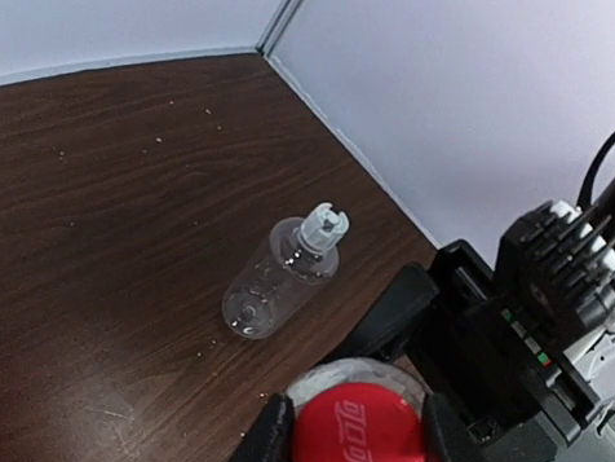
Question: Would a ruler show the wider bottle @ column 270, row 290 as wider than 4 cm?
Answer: Yes.

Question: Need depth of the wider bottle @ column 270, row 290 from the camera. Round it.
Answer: ~38 cm.

